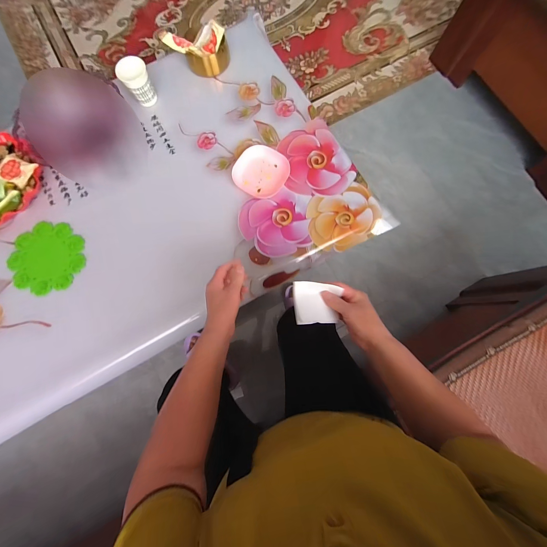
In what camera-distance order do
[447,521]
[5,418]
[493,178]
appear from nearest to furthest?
[447,521]
[5,418]
[493,178]

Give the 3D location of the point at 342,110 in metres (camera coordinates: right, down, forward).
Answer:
(0.322, -0.768, 1.161)

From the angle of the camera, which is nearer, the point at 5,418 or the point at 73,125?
the point at 5,418

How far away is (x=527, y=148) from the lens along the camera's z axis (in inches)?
41.74

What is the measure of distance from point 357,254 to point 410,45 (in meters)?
1.168

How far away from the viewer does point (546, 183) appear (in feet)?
3.468

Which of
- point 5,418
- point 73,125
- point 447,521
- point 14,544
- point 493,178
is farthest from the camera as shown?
point 493,178

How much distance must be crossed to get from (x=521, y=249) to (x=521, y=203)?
0.675ft

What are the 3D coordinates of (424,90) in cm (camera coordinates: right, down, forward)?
(73.7, -89.6, 120.8)

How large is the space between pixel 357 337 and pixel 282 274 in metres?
0.235

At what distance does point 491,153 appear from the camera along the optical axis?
1087 mm

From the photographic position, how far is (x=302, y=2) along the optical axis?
1289 mm

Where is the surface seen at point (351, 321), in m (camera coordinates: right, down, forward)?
(0.125, 0.077, 0.394)

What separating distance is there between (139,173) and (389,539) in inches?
30.29

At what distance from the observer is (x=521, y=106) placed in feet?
3.344

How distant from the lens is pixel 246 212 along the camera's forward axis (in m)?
0.599

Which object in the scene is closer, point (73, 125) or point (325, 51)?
point (73, 125)

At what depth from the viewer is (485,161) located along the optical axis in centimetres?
110.0

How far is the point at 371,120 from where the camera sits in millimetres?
1135

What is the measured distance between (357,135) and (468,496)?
1.239 m

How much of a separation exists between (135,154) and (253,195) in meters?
0.326

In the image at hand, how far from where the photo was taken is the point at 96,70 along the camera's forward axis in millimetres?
1190

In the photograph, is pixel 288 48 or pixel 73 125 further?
pixel 288 48
